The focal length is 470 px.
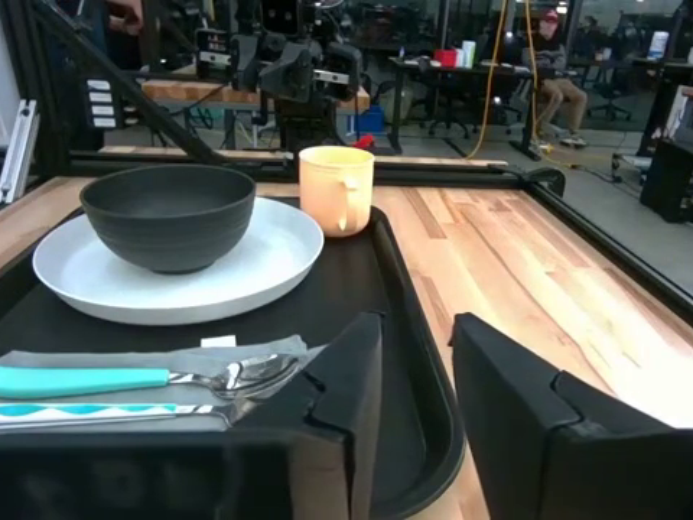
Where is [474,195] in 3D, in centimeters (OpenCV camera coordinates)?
(19.5, -9.8, 70.6)

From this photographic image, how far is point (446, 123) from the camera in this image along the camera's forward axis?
4.225 metres

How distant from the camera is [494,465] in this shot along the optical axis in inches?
3.15

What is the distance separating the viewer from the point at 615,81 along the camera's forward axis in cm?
401.9

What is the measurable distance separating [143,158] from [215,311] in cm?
48.4

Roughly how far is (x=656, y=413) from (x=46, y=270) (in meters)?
0.486

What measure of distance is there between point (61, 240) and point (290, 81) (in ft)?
0.900

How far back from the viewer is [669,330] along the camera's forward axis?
1.308 feet

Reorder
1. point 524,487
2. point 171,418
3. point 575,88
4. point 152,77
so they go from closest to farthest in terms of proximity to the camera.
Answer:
1. point 524,487
2. point 171,418
3. point 152,77
4. point 575,88

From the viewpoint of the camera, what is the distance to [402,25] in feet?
12.269

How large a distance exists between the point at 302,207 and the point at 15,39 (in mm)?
434

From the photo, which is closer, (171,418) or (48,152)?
(171,418)

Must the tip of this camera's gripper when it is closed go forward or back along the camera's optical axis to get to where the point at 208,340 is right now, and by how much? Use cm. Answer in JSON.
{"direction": "forward", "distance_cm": 26.0}

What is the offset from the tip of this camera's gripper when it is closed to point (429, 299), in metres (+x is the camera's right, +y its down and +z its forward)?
(0.059, 0.018, 0.327)

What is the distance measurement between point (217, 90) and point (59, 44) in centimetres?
91.7

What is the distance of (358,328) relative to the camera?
96 mm

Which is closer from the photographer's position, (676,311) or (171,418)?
(171,418)

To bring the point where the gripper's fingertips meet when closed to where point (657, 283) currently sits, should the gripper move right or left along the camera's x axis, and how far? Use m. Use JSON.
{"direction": "right", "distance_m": 0.298}

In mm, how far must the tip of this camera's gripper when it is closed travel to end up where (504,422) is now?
35

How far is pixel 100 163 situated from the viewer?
2.368 ft

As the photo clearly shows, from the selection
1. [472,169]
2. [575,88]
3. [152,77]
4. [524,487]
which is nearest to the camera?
[524,487]

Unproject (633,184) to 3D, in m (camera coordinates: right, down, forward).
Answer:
(2.290, -0.606, 3.581)

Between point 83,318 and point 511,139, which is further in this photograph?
point 511,139

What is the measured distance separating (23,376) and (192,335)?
107 mm

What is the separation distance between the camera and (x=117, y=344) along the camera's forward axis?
35.9 centimetres

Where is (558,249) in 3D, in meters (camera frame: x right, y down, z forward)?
(0.254, -0.013, 0.548)

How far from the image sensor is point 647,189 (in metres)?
3.067
